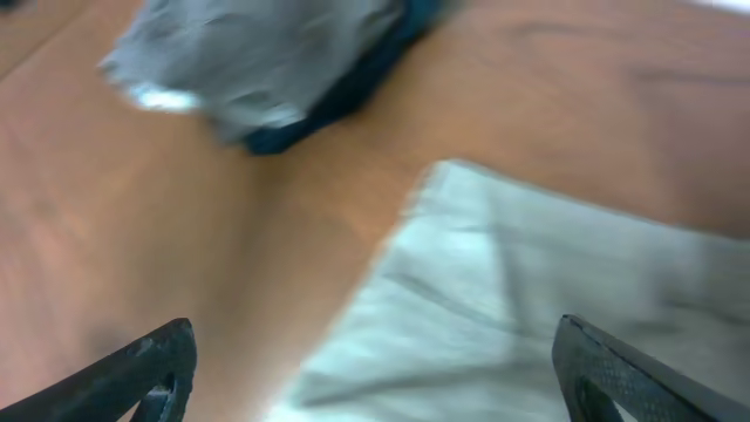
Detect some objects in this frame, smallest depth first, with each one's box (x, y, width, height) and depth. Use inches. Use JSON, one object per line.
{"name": "light gray cloth", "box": [266, 161, 484, 261], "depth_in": 10.7}
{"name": "gray folded cloth", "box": [101, 0, 301, 139], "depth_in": 13.3}
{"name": "dark blue cloth", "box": [243, 0, 199, 155], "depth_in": 14.5}

